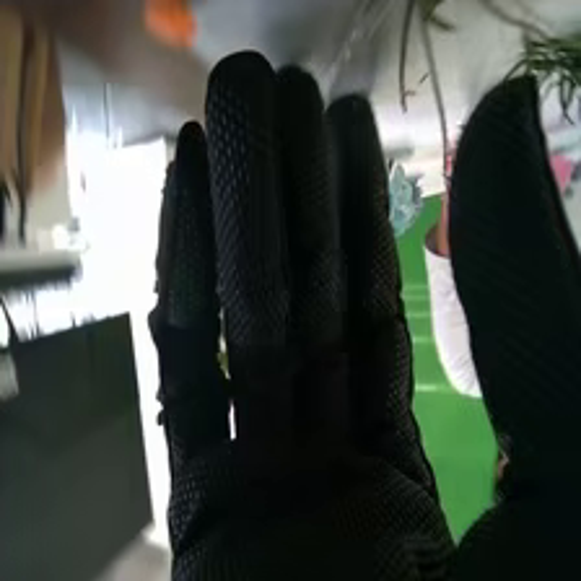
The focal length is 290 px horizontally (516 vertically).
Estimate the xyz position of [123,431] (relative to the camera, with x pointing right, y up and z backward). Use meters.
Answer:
(-0.457, -0.217, -0.782)

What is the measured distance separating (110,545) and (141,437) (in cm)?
16.2

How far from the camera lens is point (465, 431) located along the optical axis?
53.48 inches

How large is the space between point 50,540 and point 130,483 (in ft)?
0.598

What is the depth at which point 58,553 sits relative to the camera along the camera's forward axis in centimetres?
65.1

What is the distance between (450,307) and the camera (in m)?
0.781

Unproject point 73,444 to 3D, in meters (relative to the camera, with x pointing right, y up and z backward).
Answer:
(-0.516, -0.207, -0.682)

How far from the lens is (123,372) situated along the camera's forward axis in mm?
784

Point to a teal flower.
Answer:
(405, 198)

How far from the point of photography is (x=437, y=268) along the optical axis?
77.0 centimetres

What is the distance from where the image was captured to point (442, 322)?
80.2cm

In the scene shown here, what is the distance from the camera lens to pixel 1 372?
578 millimetres

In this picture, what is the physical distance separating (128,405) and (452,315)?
88.9 cm

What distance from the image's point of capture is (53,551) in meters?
0.643
